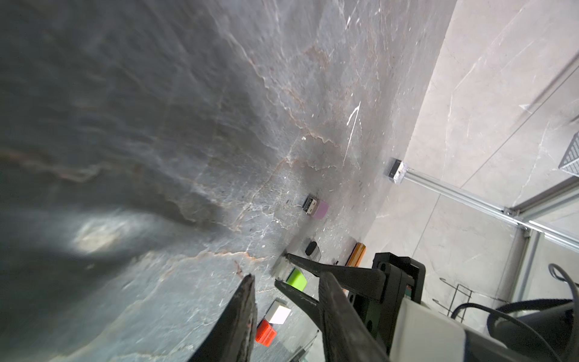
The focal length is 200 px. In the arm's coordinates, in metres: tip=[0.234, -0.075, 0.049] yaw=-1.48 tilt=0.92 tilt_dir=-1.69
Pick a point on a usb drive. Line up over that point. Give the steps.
Usb drive: pixel (316, 207)
Where the gripper would land: (234, 242)
Error right in the picture ~ 0.080 m
Error up in the picture ~ -0.033 m (measured in the arm's xy plane; from this camera angle, the point appears above the landing spot)
Picture right, in the arm's axes = (cos(yaw), sin(yaw)) = (cos(-1.48), sin(-1.48)) = (0.091, -0.996)
Picture up, in the arm's axes = (-sin(yaw), cos(yaw)) = (0.996, 0.091)
Move = error right * picture right + error up * picture up = 0.080 * (0.091, -0.996) + (-0.033) * (0.996, 0.091) = (-0.026, -0.083) m
Target = tip + move = (0.234, -0.075) + (-0.026, -0.083) = (0.208, -0.158) m
Length of the move = sqrt((-0.026)**2 + (-0.083)**2) = 0.087 m
Lined up before moving (within 0.02 m)? 0.087 >= 0.02, so no
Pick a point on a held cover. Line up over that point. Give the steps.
Held cover: pixel (279, 266)
Where the gripper would land: (234, 242)
Error right in the picture ~ 0.037 m
Error up in the picture ~ -0.076 m
Picture right, in the arm's axes = (cos(yaw), sin(yaw)) = (cos(-1.48), sin(-1.48)) = (0.091, -0.996)
Picture up, in the arm's axes = (-sin(yaw), cos(yaw)) = (0.996, 0.091)
Move = error right * picture right + error up * picture up = 0.037 * (0.091, -0.996) + (-0.076) * (0.996, 0.091) = (-0.072, -0.044) m
Target = tip + move = (0.234, -0.075) + (-0.072, -0.044) = (0.162, -0.119) m
Length of the move = sqrt((-0.072)**2 + (-0.044)**2) = 0.084 m
Lined up before moving (within 0.02 m)? 0.084 >= 0.02, so no
